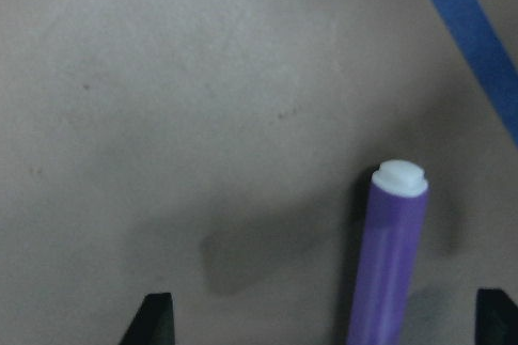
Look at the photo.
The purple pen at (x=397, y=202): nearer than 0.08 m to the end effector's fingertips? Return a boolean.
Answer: True
